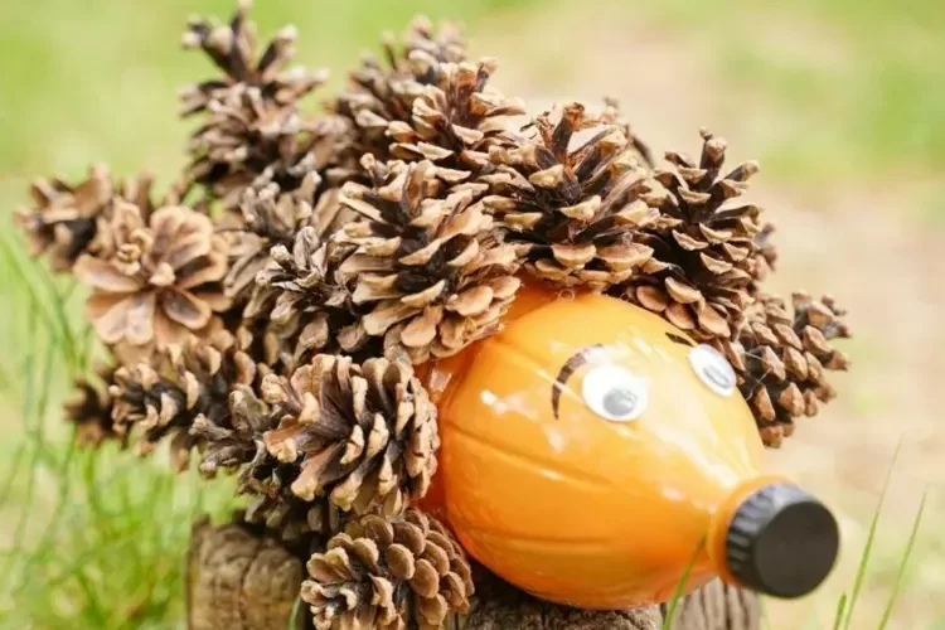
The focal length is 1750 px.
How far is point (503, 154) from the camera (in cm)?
50.5
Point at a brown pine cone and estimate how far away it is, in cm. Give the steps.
Position in the image: (699, 246)
Edge pixels: (692, 334), (707, 132)
Span in pixels = √((707 − 692)² + (334 − 132)²) = 203 px
Real span ≈ 6.0 cm
Depth = focal length × real span / span in pixels = 1750 × 6.0 / 203 = 51.7 cm
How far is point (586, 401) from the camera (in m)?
0.485
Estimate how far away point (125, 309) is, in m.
0.568
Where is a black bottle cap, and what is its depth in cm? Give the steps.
Position in the image: (781, 542)
Edge pixels: (728, 568), (833, 517)
Span in pixels = √((833 − 728)² + (568 − 517)²) = 117 px
Real span ≈ 3.0 cm
Depth = focal length × real span / span in pixels = 1750 × 3.0 / 117 = 44.9 cm
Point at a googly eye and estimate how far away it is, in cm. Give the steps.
Position in the image: (615, 393)
Edge pixels: (584, 379), (645, 406)
Span in pixels = √((645 − 584)² + (406 − 379)²) = 67 px
Real span ≈ 1.9 cm
Depth = focal length × real span / span in pixels = 1750 × 1.9 / 67 = 49.6 cm
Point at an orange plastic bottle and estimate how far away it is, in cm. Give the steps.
Position in the image: (614, 460)
Edge pixels: (425, 369), (829, 566)
Span in pixels = √((829 − 425)² + (566 − 369)²) = 449 px
Real span ≈ 12.5 cm
Depth = focal length × real span / span in pixels = 1750 × 12.5 / 449 = 48.7 cm
